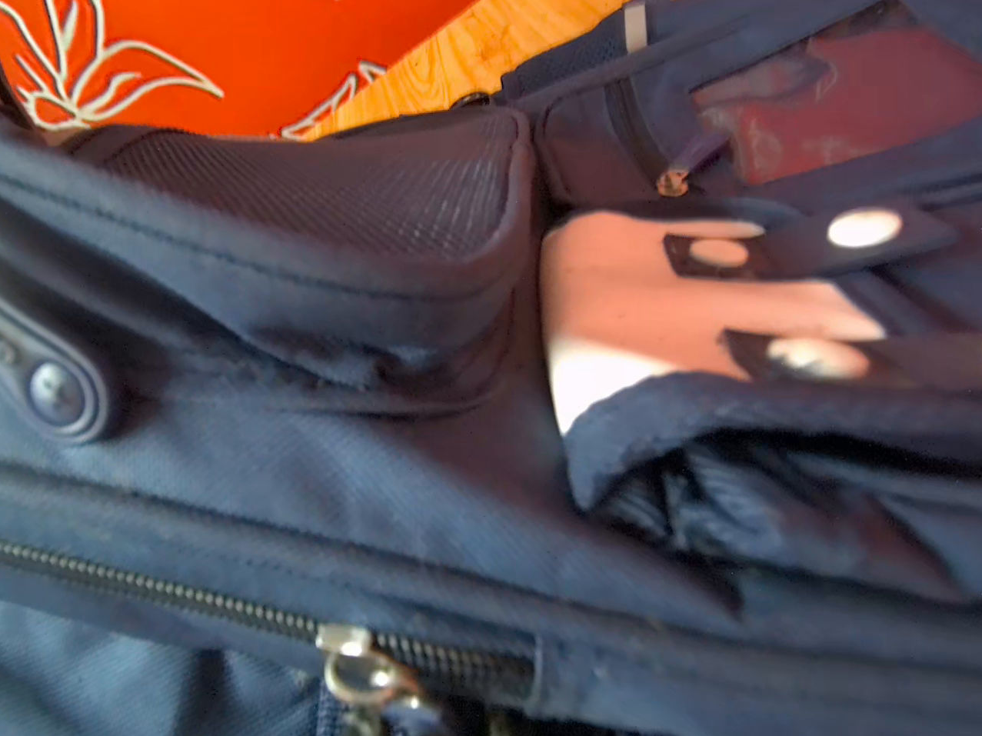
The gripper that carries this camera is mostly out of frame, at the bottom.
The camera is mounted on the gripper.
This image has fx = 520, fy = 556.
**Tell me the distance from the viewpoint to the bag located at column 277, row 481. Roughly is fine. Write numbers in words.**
Eight centimetres.

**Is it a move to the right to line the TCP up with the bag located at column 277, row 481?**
No.

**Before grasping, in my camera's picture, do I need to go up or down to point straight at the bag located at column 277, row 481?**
Up.

